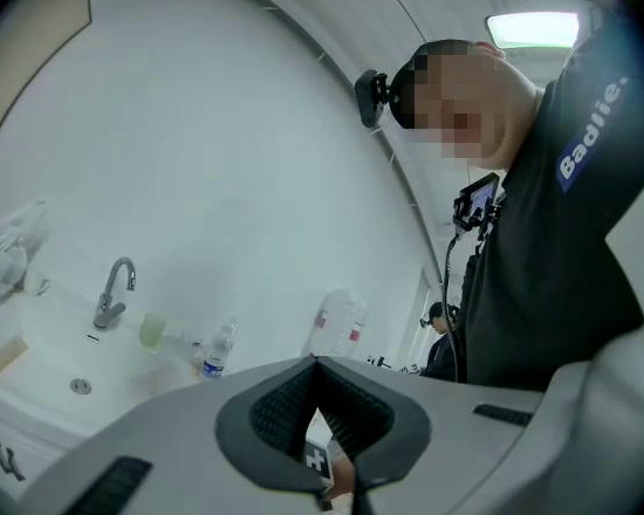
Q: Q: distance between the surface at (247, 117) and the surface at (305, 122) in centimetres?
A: 37.0 cm.
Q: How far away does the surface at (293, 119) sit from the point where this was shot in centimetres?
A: 88.0 cm.
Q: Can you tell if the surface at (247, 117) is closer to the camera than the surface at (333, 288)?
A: Yes.
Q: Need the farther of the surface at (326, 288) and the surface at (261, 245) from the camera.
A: The surface at (326, 288).
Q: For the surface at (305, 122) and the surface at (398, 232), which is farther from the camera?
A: The surface at (398, 232).
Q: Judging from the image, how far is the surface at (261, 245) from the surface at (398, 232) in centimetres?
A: 154.5 cm.
